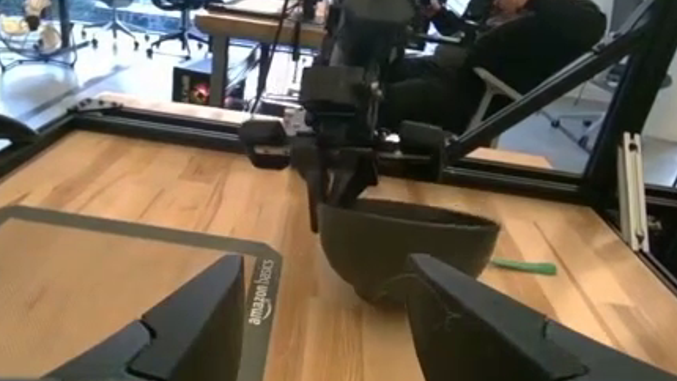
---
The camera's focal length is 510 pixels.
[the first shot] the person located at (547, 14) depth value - 1903 millimeters.
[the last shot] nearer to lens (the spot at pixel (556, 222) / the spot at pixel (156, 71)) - The spot at pixel (556, 222).
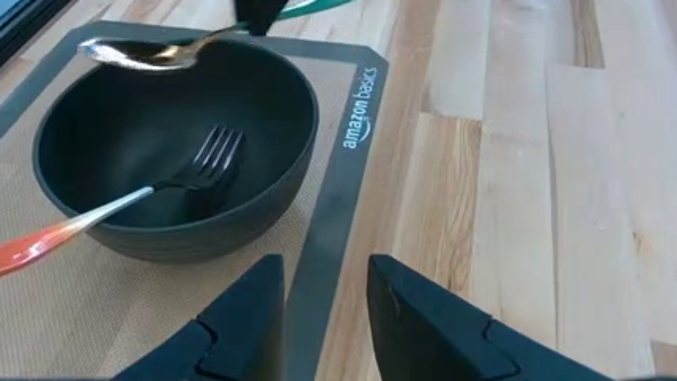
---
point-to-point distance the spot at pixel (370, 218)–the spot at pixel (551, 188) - 116 millimeters.
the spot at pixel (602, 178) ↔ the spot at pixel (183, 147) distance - 267 millimeters.
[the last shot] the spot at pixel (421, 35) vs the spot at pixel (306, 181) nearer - The spot at pixel (306, 181).
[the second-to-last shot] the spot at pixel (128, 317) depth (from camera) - 375 millimeters.
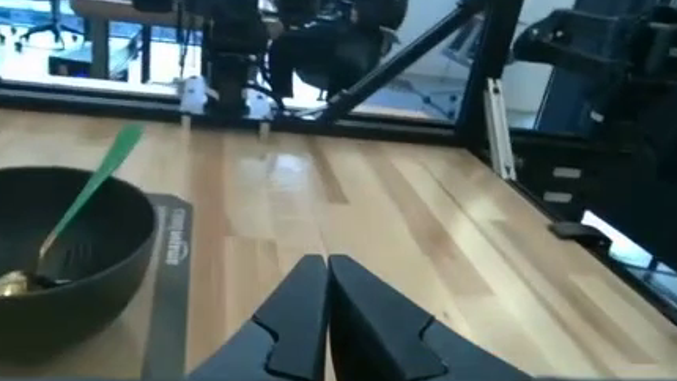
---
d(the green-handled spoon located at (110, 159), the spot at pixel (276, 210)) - 194 millimeters.
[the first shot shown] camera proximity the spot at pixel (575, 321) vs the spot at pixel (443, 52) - The spot at pixel (575, 321).
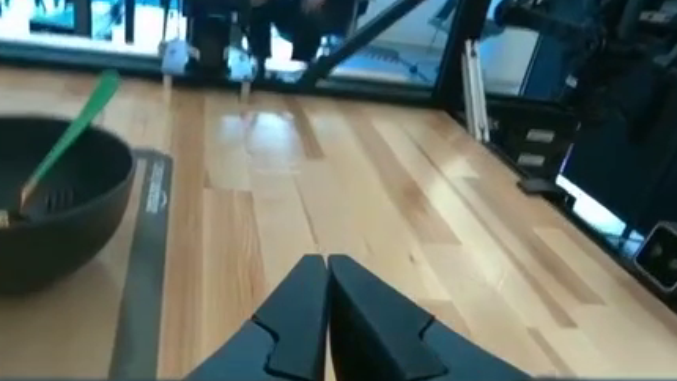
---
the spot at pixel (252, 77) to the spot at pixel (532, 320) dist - 484 millimeters.
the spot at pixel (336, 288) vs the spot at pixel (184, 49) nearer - The spot at pixel (336, 288).
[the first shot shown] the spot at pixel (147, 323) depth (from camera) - 71 millimeters.
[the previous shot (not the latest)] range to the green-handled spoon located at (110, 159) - 340 millimeters.
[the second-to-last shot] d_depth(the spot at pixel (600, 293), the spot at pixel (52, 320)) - 234 millimeters.
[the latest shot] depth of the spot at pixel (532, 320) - 377 millimeters.
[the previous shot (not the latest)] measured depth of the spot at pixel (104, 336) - 305 millimeters.
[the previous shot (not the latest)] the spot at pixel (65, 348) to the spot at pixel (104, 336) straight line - 44 millimeters.
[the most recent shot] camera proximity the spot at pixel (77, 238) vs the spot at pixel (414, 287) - The spot at pixel (77, 238).
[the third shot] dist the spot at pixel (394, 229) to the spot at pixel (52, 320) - 337 millimeters.
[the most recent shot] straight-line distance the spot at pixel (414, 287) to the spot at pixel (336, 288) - 302 millimeters.
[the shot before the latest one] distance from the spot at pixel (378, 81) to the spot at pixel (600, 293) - 381 millimeters.
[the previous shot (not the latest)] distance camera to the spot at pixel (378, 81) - 709 millimeters.
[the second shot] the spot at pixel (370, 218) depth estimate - 315 millimeters.
